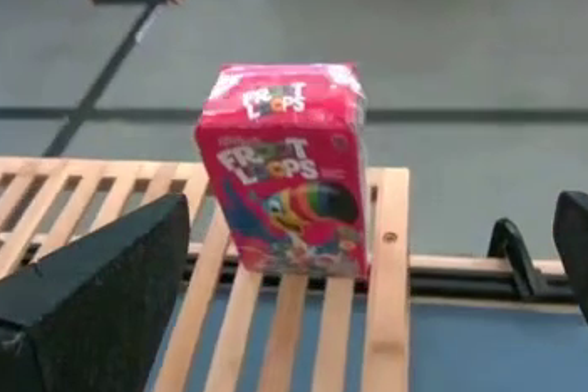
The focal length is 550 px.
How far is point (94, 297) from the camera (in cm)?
7.2
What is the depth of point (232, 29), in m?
2.42
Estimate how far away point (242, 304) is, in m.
0.31
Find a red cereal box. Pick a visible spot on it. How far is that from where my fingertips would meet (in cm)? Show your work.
Where the fingertips would meet: pixel (385, 220), depth ~ 10.9 cm
Red cereal box: pixel (278, 139), depth ~ 24.5 cm
Ahead = object depth - fingertip depth = 24.5 - 10.9 = 13.6 cm
Right of the fingertips ~ -3.5 cm
Down from the fingertips ~ -1.3 cm
Distance = sqrt(ahead**2 + right**2 + down**2) = sqrt(13.6**2 + (-3.5)**2 + (-1.3)**2) = 14.1 cm
